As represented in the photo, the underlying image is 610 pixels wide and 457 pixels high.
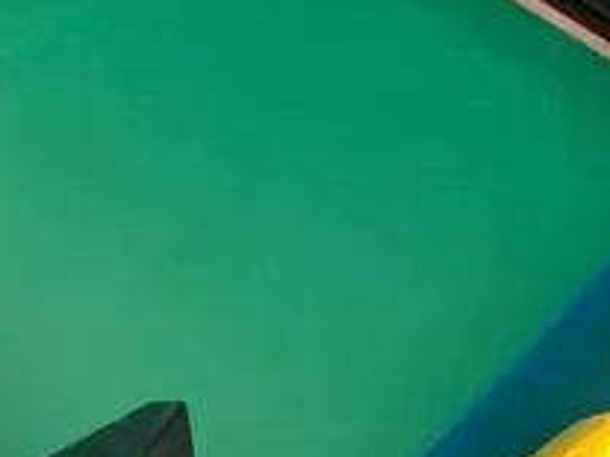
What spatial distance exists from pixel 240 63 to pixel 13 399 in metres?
0.112

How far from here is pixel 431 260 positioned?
26.1 cm

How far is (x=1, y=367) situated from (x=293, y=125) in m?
0.102

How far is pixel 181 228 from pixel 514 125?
9.9 centimetres

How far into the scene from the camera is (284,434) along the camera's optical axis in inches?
9.62

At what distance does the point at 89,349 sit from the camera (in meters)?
0.253

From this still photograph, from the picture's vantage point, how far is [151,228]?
10.45 inches

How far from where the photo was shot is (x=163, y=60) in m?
0.285

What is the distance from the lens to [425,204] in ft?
0.877

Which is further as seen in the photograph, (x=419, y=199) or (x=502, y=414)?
(x=419, y=199)

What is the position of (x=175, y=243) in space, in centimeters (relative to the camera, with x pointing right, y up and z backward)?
(-3.4, -0.4, -26.4)

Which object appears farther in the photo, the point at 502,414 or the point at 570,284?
the point at 570,284

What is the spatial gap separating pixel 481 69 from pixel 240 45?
7.1cm

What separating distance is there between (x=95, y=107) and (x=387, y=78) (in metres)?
0.083

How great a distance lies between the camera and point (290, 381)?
249 mm

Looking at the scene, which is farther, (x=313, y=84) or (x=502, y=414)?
(x=313, y=84)

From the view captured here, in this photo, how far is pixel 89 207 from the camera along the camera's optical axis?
268 millimetres

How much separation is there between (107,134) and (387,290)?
3.53 inches

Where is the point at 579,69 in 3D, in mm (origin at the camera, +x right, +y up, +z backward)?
(82, 47, -283)

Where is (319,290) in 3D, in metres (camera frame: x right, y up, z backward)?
(0.004, -0.017, -0.259)

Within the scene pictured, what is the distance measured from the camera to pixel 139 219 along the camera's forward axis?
0.874 feet
